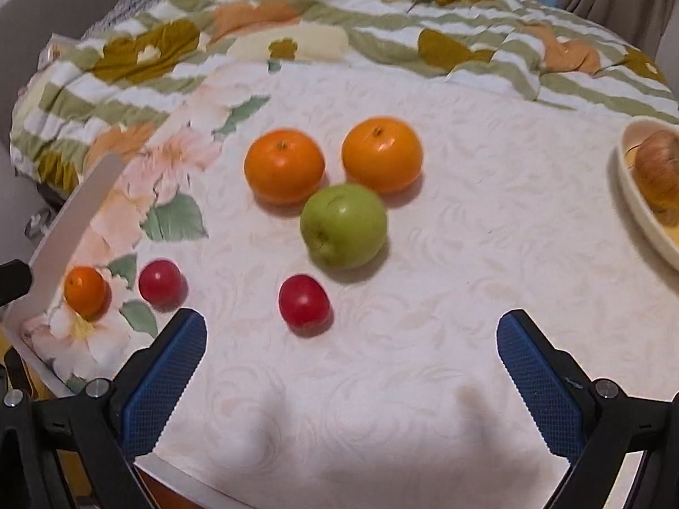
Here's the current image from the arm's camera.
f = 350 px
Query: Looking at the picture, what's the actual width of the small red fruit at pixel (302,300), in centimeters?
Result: 2.9 cm
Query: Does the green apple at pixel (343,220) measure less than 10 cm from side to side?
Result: yes
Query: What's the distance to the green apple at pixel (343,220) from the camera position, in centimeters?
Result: 19.7 cm
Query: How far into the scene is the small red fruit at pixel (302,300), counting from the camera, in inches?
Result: 7.6 in
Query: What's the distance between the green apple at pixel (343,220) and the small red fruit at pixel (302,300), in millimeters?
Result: 51 mm
